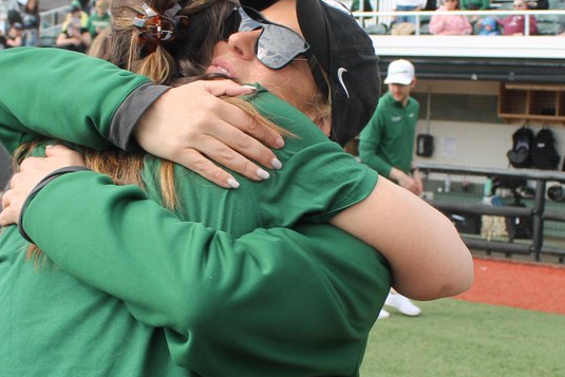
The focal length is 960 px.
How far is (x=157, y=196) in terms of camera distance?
1.26 metres

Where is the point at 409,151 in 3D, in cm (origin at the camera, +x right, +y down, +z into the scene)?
(102, -30, 771)

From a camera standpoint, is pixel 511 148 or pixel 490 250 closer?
pixel 490 250

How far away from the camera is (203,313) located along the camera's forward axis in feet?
3.60

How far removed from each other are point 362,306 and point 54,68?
0.56 m

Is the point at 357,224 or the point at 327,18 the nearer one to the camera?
the point at 357,224

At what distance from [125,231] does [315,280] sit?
0.24 meters

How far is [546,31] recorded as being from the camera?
574 inches

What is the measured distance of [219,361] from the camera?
1151 millimetres

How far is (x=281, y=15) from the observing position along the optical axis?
1519mm

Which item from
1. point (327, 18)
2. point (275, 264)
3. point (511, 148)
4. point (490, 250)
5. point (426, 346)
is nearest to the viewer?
point (275, 264)

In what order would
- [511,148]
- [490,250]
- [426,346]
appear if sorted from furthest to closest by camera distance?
1. [511,148]
2. [490,250]
3. [426,346]

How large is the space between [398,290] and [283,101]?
313mm

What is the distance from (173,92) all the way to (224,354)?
14.1 inches

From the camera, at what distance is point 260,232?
1188 mm

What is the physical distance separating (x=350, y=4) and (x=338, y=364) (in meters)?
17.6

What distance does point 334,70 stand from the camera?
4.88ft

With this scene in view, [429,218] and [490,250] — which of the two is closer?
[429,218]

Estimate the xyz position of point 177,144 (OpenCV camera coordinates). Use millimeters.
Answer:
(-132, -56, 1217)

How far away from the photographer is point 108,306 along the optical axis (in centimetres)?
121

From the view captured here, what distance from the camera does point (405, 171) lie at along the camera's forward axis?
25.5 feet

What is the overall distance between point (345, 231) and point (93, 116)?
1.22 ft

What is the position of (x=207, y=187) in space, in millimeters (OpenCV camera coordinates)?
(-97, -1, 1242)
